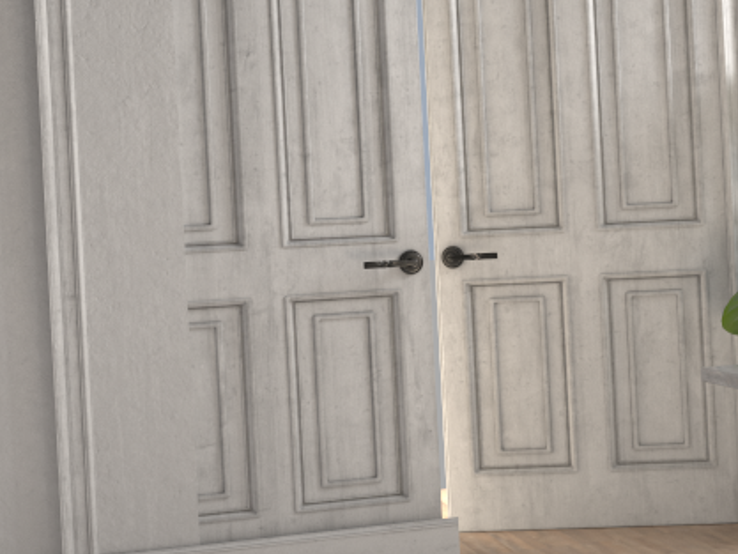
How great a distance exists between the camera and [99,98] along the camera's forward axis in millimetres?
4992

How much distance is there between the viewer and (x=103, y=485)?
5.02m

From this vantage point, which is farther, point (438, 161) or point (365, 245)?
point (438, 161)

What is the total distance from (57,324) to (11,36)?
2.92 ft

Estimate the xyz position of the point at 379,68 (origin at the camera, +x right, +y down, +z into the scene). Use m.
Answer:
(0.04, -0.69, 5.19)

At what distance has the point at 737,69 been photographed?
538 centimetres

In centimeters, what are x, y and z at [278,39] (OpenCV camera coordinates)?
(-29, -77, 513)

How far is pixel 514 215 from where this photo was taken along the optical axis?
558 centimetres

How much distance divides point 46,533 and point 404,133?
167cm

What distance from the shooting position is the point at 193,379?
16.8ft

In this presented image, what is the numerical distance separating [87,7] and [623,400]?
2247 millimetres

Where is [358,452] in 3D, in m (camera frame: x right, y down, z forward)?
(-0.03, 0.57, 5.21)

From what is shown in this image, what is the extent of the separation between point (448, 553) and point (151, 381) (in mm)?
1113

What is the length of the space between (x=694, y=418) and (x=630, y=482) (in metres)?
0.32

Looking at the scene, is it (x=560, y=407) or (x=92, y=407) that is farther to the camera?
(x=560, y=407)

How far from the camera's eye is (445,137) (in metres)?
5.61

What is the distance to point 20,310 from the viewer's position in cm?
496

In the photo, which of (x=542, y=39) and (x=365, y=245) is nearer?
(x=365, y=245)

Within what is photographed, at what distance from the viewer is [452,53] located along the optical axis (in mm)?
5581

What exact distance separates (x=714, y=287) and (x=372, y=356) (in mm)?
1235

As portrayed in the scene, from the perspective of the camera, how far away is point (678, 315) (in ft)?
17.9
